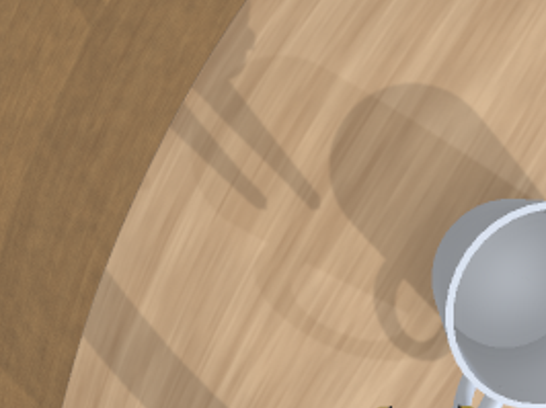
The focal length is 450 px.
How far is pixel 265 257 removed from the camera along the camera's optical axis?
26.7 cm

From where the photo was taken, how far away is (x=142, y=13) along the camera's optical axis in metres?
1.265

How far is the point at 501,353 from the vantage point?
215 millimetres

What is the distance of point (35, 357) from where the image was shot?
56.06 inches

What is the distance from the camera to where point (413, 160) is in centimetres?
24.2

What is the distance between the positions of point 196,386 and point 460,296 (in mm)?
181

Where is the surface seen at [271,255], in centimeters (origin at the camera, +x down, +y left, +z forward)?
(3.0, 0.1, 26.5)

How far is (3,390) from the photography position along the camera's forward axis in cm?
149.9

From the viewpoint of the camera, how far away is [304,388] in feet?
0.862

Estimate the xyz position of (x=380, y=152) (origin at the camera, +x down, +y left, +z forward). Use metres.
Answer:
(-0.029, -0.060, 0.247)

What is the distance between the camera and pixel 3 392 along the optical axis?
1500 mm
